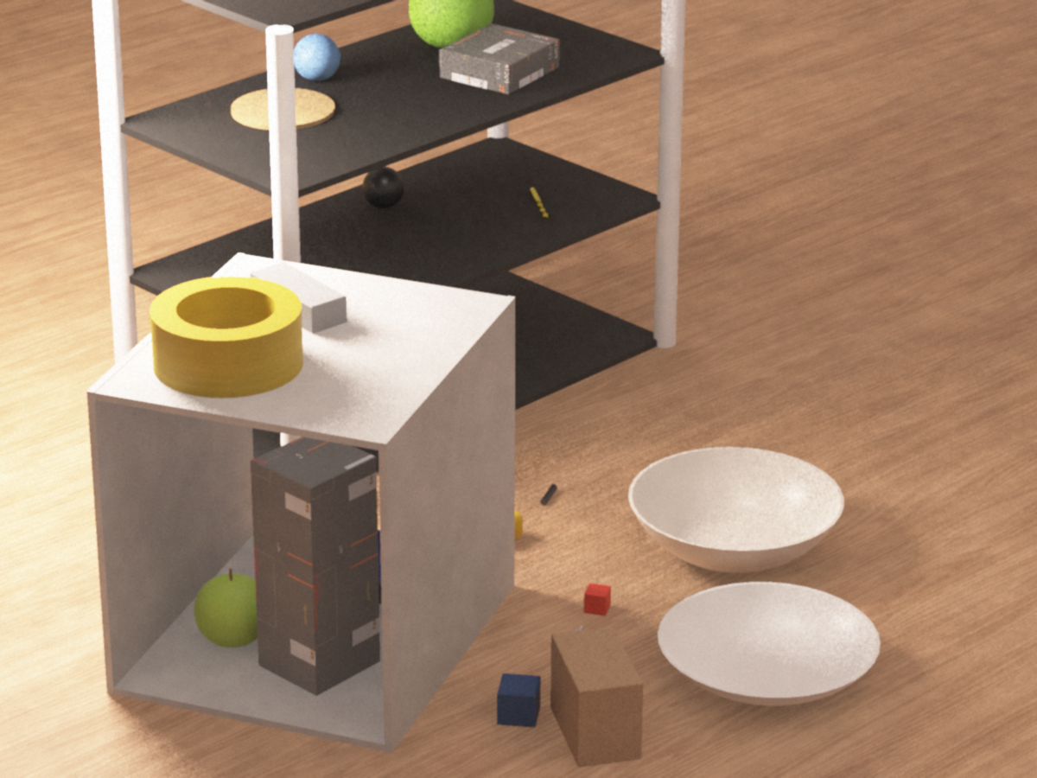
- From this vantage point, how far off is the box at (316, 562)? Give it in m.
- 2.36 metres.
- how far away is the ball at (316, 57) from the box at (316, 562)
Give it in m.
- 0.60 metres.
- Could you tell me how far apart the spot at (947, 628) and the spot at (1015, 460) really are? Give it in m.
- 0.31 metres.
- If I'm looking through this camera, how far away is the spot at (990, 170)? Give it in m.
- 3.40 metres.
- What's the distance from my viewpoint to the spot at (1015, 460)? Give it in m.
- 2.78 metres.
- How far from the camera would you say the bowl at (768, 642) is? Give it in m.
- 2.49 metres.
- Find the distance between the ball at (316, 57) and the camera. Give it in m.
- 2.77 metres.
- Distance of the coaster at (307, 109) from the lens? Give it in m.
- 2.73 metres.
